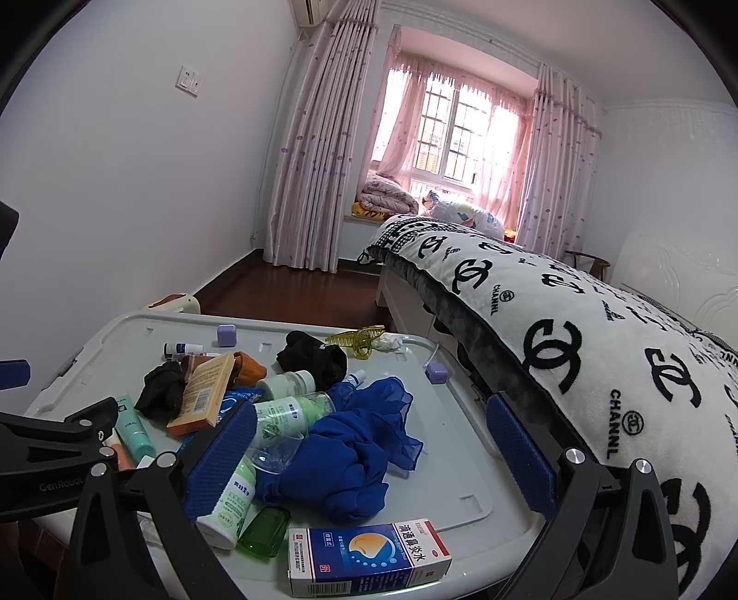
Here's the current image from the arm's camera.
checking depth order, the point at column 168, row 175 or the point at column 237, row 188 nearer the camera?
The point at column 168, row 175.
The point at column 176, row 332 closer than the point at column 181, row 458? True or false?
False.
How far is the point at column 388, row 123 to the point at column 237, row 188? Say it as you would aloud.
One hundred seventy-two centimetres.
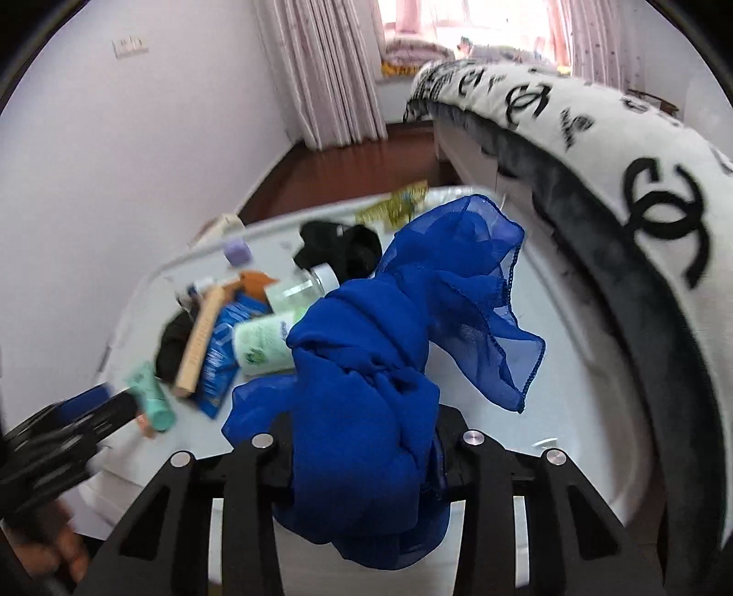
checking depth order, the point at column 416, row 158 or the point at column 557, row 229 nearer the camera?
The point at column 557, row 229.
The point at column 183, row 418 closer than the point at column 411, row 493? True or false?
False.
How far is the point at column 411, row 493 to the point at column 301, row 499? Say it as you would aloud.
Three centimetres.
